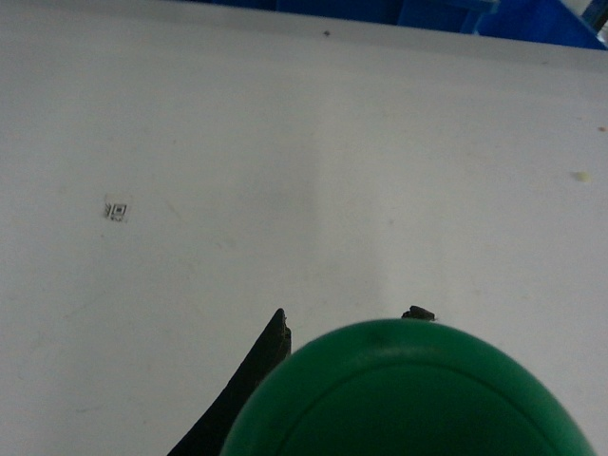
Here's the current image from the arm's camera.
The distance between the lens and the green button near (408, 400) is 6.0cm.
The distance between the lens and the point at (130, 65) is 29.8cm.
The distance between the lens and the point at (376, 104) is 30.1cm.
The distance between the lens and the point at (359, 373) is 6.3cm.
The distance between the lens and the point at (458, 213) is 25.5cm.
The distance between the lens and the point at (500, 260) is 23.9cm.
